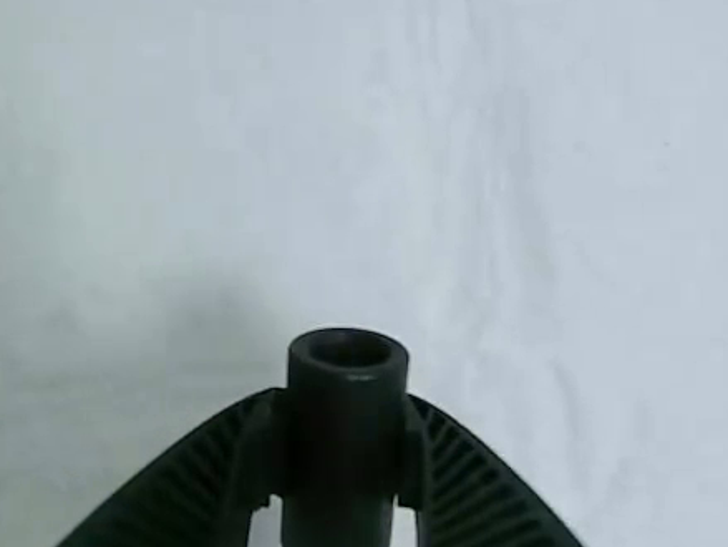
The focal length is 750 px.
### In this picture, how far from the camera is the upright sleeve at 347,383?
roughly 0.117 meters

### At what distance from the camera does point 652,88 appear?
roughly 0.169 meters

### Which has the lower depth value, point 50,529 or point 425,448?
point 425,448

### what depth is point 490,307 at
roughly 0.161 meters

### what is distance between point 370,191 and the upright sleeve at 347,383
roughly 0.061 meters

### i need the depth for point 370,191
roughly 0.167 meters

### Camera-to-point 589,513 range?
roughly 0.153 meters

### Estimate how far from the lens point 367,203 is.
roughly 0.166 meters

